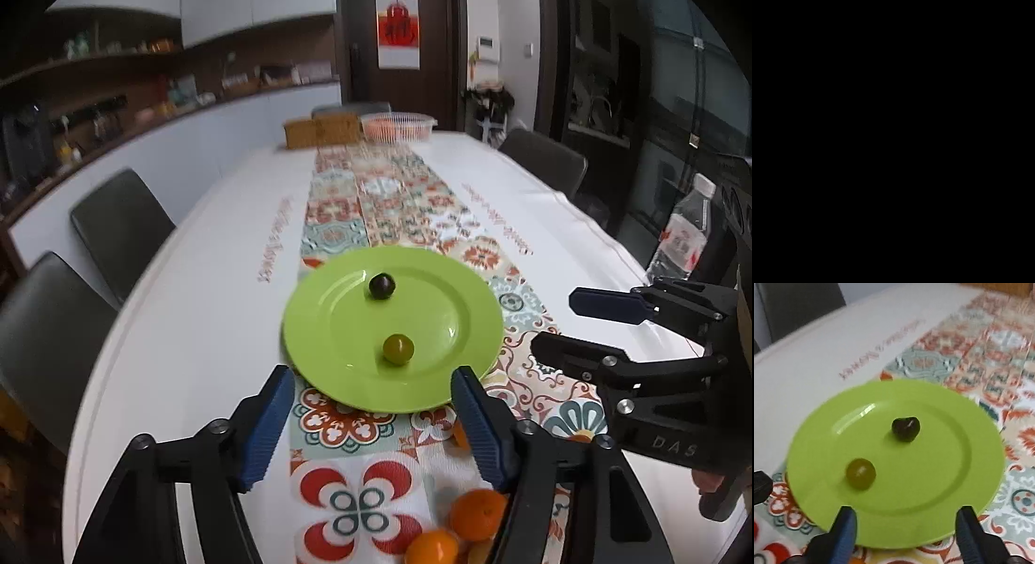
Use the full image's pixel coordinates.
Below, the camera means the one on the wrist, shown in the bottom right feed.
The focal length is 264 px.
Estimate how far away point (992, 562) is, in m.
0.073
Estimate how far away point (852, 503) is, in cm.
22.9
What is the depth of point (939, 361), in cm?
41.5
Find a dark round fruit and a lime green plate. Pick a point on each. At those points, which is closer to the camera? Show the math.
Dark round fruit: at (906, 428), depth: about 27.0 cm
Lime green plate: at (945, 511), depth: about 21.2 cm
Compare the depths: 21.2 < 27.0
Answer: lime green plate
